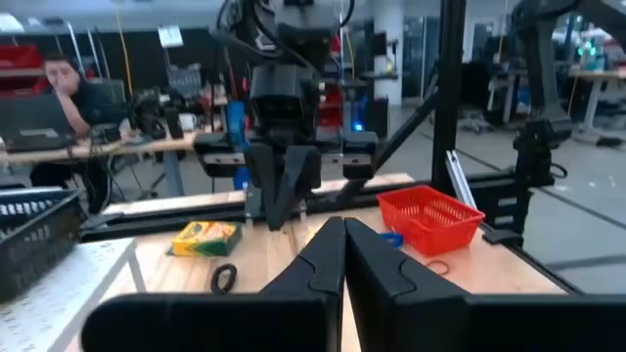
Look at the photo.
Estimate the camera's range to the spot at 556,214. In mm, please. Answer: 2180 mm
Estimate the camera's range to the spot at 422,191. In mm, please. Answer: 621 mm
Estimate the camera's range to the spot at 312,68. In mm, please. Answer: 300 mm
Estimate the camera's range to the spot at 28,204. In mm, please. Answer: 307 mm
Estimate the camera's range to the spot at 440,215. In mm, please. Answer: 582 mm
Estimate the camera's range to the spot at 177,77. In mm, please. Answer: 3702 mm
